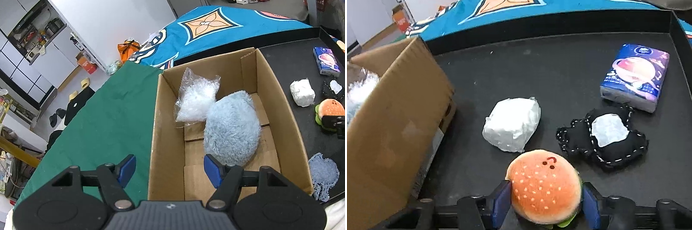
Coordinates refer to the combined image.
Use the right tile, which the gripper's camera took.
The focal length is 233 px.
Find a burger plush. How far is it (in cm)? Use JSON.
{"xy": [545, 190], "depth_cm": 12.3}
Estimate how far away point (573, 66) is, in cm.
24.3
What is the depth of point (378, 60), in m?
0.198
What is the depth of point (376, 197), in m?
0.129
